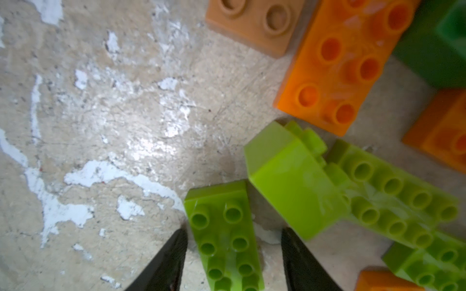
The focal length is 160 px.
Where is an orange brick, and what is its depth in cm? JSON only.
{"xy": [355, 29], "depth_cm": 5.9}
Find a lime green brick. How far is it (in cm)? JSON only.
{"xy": [216, 205], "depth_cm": 7.9}
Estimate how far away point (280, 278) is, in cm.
10.6
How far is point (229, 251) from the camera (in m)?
0.09
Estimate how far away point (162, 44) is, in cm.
7.0
